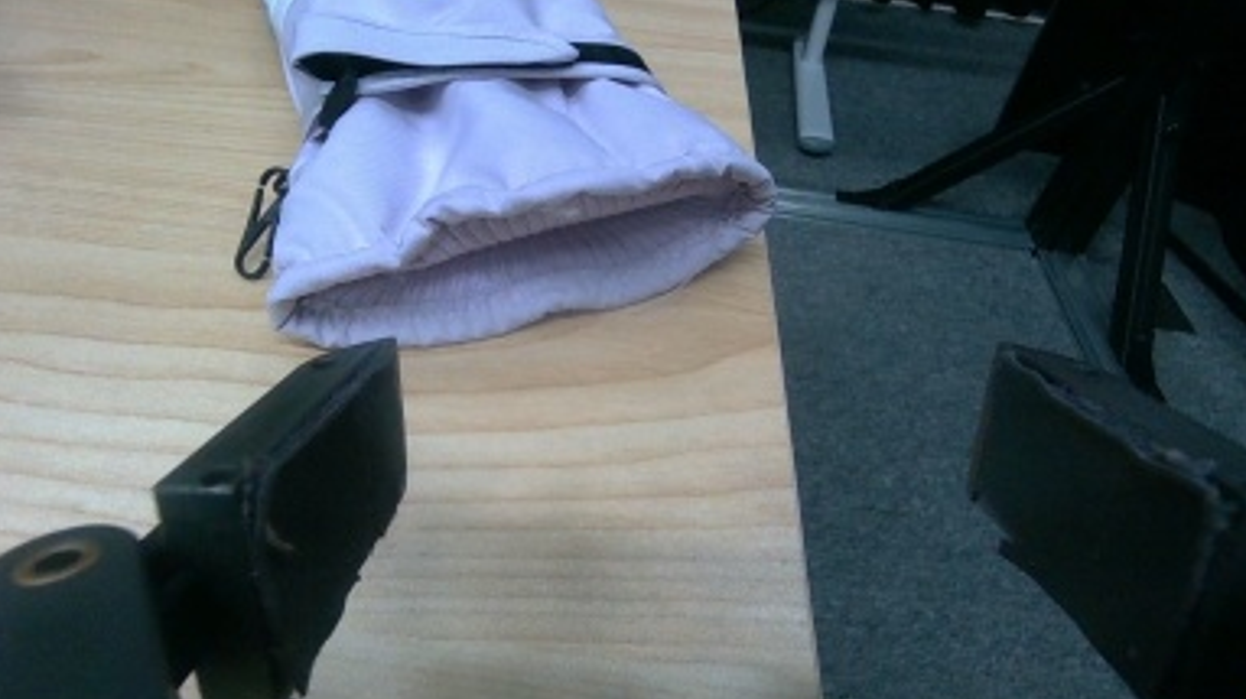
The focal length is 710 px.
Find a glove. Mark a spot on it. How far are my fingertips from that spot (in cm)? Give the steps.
Where the fingertips would meet: at (672, 388), depth ≈ 11.2 cm
Glove: at (515, 193), depth ≈ 14.4 cm
Forward = object depth - fingertip depth = 14.4 - 11.2 = 3.2 cm
Right of the fingertips ≈ -2.9 cm
Down from the fingertips ≈ -3.8 cm
Straight-line distance = √(forward² + right² + down²) = √(3.2² + (-2.9)² + (-3.8)²) = 5.8 cm
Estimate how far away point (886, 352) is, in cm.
104.2
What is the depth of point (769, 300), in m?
0.181
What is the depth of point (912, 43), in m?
1.827
